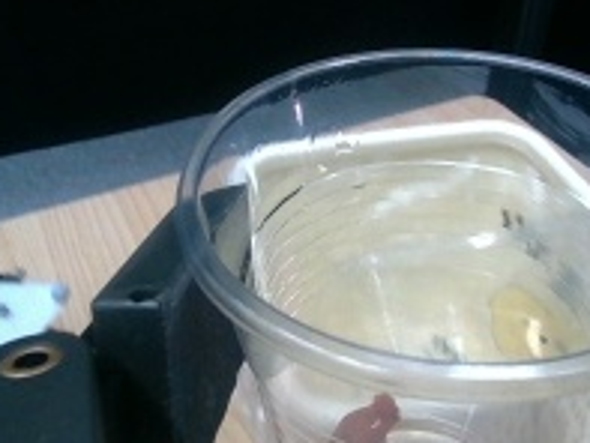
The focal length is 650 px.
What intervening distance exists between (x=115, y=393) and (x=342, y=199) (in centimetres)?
6.3

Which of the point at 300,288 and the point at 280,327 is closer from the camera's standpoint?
the point at 280,327

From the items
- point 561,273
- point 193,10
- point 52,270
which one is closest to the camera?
point 561,273

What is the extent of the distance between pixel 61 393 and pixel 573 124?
3.44 inches

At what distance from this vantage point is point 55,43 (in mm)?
1231

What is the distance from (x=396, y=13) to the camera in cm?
144.1

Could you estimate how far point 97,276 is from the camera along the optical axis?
457 mm

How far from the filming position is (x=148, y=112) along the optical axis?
1398mm

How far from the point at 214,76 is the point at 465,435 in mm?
1380

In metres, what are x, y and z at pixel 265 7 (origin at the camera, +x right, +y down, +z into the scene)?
(-0.057, -0.435, 1.325)

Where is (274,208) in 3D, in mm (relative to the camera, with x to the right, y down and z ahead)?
(-3, -2, 112)

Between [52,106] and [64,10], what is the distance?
0.658ft

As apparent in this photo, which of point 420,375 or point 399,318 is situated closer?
point 420,375

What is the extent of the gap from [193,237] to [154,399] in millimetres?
19

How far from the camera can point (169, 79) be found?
53.64 inches

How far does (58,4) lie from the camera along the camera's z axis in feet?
3.891

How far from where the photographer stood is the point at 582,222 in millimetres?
110

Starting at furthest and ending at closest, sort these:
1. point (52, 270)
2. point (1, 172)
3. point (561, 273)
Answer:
point (1, 172) → point (52, 270) → point (561, 273)

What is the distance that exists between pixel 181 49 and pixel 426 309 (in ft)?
4.151

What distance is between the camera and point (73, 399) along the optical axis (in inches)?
2.53

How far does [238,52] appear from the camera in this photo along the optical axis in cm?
137.5

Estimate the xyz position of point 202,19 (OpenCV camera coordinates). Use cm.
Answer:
(-17.9, -39.9, 130.1)

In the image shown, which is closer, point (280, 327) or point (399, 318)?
point (280, 327)
